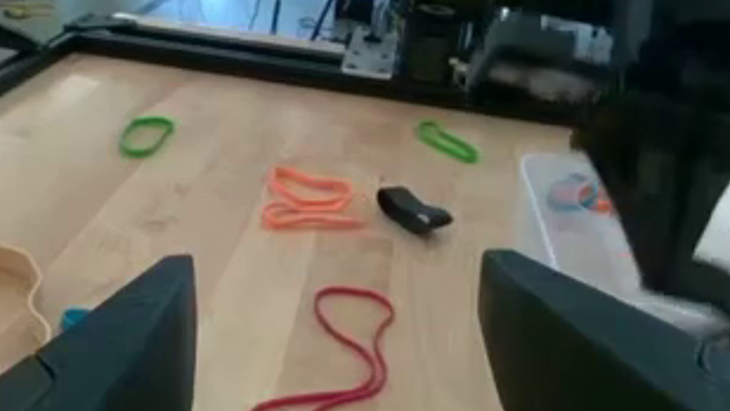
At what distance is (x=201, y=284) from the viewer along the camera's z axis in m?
0.428

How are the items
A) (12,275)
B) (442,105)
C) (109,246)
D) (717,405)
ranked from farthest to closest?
(442,105) → (109,246) → (12,275) → (717,405)

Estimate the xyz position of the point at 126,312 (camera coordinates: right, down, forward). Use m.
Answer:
(-0.026, 0.012, 0.083)

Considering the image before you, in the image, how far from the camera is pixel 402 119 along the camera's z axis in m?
0.714

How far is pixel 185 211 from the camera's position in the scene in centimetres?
50.1

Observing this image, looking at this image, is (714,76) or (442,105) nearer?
(714,76)

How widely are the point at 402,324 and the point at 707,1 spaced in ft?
0.705

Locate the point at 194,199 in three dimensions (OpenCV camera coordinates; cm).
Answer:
(-11.7, -0.4, 51.6)

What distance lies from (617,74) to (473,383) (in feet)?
0.530

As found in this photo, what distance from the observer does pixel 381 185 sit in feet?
1.903

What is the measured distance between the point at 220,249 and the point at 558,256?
8.61 inches

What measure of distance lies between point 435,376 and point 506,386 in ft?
0.973

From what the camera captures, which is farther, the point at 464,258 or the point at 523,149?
the point at 523,149

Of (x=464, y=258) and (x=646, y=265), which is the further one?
(x=464, y=258)

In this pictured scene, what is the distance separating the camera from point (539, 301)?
0.092 metres

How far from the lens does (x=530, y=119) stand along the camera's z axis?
2.492 ft

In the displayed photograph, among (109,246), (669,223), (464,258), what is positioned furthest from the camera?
(464,258)

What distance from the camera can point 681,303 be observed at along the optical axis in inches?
13.67

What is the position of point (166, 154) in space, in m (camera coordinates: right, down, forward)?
(-0.152, -0.039, 0.572)

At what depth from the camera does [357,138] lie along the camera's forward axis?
65.7cm

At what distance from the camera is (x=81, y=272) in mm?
418

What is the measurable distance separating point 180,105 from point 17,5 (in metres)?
3.171

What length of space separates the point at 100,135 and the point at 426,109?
1.025 feet
